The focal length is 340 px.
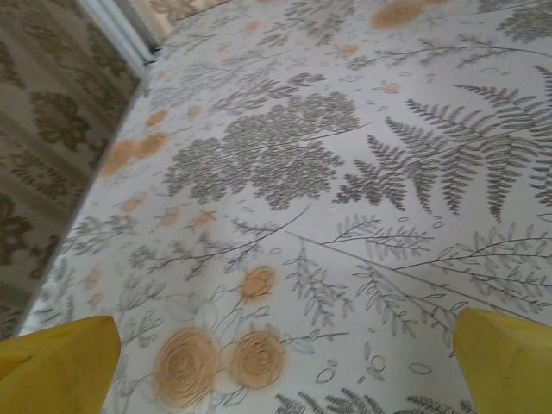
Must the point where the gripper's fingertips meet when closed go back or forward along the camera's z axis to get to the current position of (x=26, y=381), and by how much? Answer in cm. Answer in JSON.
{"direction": "back", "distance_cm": 3.0}

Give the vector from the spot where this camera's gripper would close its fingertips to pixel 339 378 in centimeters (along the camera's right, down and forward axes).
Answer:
(2.4, 4.0, 5.1)

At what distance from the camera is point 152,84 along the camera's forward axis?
37.7 cm

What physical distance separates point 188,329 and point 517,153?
0.199 metres

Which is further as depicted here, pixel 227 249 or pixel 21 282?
pixel 21 282

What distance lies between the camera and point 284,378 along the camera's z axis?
0.153 meters

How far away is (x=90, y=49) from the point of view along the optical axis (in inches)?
16.76

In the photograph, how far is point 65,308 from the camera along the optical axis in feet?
0.752

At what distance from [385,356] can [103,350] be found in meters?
0.110

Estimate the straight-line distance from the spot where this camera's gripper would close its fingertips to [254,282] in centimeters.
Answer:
9.5

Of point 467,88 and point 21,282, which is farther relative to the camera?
point 21,282

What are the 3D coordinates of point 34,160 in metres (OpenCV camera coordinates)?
(-0.250, -0.048, 0.341)

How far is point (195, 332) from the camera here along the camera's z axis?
0.183 m

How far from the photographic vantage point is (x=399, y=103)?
0.731ft

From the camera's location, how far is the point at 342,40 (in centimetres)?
28.9

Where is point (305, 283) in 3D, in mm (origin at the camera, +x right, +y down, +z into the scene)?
(14, 40, 175)

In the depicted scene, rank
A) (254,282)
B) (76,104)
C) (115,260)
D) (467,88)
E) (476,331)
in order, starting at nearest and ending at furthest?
(476,331)
(254,282)
(467,88)
(115,260)
(76,104)

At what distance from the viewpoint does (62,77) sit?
383 mm

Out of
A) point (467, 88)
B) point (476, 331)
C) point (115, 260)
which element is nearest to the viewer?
point (476, 331)

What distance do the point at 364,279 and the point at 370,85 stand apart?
148 mm

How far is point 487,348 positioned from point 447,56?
216mm

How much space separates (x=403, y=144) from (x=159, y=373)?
0.622ft

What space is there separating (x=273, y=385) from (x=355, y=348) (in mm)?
41

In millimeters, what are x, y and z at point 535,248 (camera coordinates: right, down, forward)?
(112, 18, 145)

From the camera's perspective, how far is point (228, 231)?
0.215 m

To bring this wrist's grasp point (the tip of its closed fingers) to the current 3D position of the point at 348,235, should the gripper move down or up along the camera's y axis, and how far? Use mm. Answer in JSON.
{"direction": "up", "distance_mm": 19}

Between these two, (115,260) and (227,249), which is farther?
(115,260)
